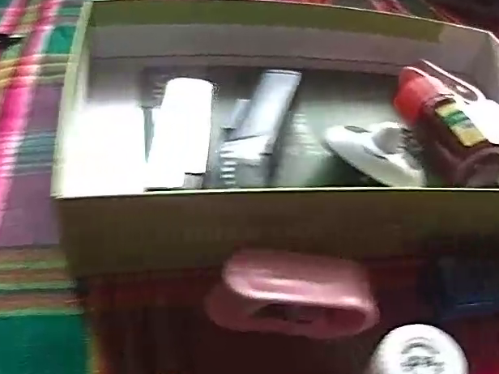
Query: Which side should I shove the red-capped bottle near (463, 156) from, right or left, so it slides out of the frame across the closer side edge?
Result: left
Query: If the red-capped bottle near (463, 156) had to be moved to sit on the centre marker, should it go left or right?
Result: left
